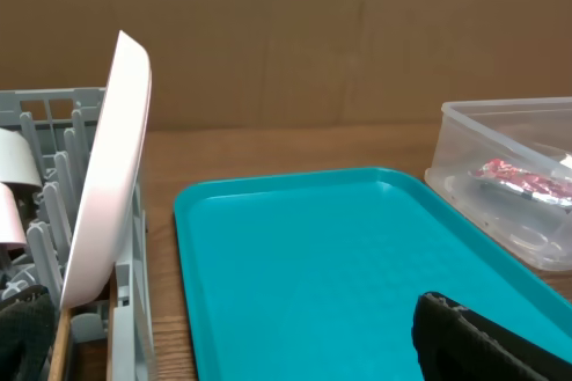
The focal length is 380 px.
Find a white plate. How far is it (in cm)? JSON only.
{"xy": [123, 116], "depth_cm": 18.1}
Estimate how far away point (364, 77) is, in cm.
62.4
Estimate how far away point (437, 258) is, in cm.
36.6
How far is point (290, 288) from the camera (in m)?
0.325
